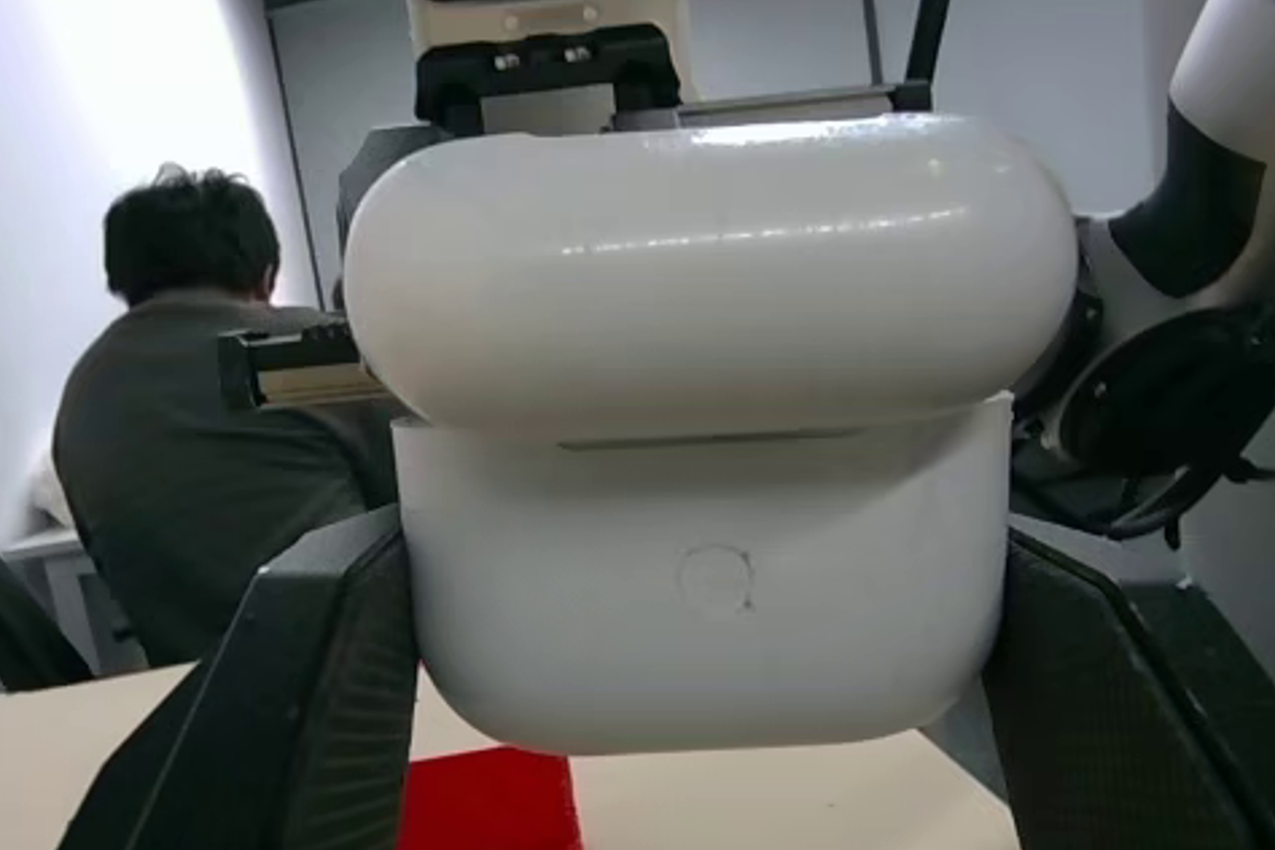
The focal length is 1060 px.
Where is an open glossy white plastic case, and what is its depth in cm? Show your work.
Pixel: (703, 455)
Opposite edges: (702, 129), (733, 747)
Size in pixels = sqrt((733 - 702)**2 + (747 - 129)**2) = 619 px
Actual size ~ 5.0 cm
Distance = focal length * actual size / size in pixels = 1060 * 5.0 / 619 = 8.6 cm
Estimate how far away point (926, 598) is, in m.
0.085
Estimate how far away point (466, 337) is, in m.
0.073
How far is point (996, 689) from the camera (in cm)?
9.3
